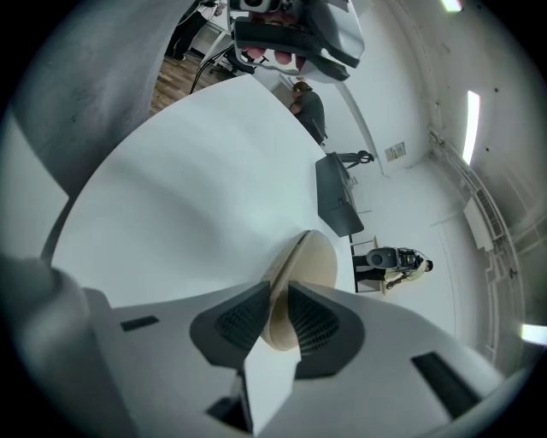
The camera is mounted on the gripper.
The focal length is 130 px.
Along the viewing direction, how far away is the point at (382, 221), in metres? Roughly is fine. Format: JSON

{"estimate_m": 2.62}

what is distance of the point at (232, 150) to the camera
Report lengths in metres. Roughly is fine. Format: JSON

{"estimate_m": 0.18}

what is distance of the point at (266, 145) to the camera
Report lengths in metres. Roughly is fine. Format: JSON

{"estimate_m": 0.24}

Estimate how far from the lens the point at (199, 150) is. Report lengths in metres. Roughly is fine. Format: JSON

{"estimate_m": 0.14}

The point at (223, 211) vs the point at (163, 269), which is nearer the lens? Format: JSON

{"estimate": "point at (163, 269)"}

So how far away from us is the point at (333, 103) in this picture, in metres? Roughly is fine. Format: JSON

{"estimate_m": 1.90}

